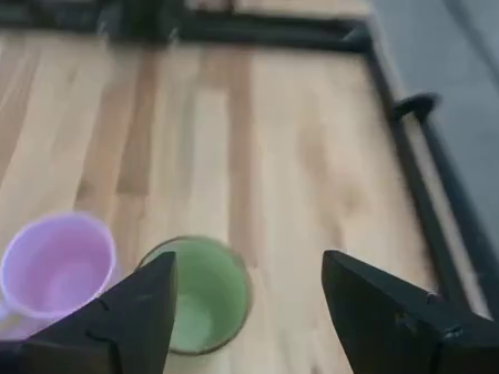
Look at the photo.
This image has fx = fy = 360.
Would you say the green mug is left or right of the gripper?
Left.
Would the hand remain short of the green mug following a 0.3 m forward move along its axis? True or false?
False
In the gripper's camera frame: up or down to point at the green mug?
Needs to go down.
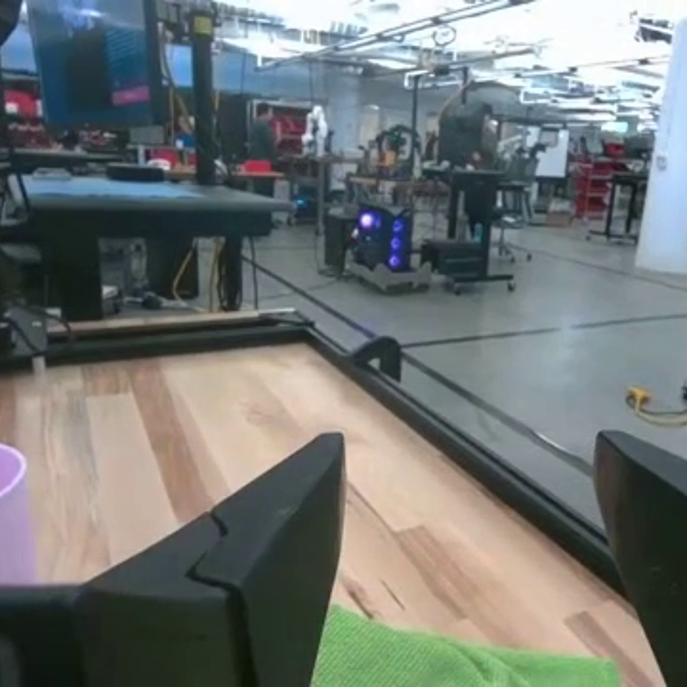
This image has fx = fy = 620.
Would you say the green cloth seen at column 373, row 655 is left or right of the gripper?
Left.
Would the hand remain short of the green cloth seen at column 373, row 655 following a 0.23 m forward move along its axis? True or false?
False
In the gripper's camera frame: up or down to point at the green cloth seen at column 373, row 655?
Needs to go down.
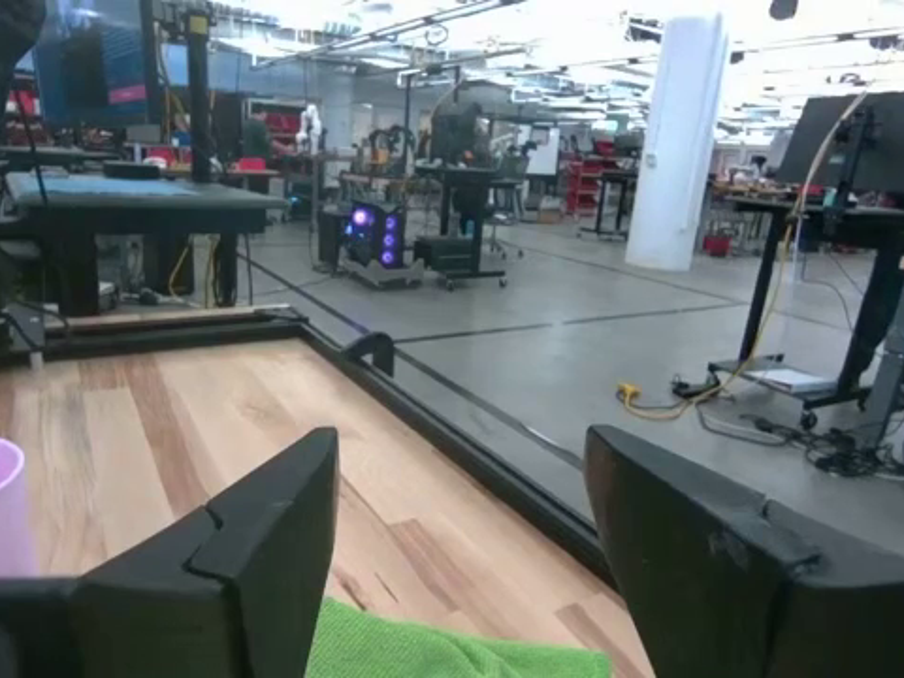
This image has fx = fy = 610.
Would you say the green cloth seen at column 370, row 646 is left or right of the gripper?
Left.
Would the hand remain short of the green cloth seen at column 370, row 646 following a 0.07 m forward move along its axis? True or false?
True
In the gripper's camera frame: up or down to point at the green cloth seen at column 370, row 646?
Needs to go down.
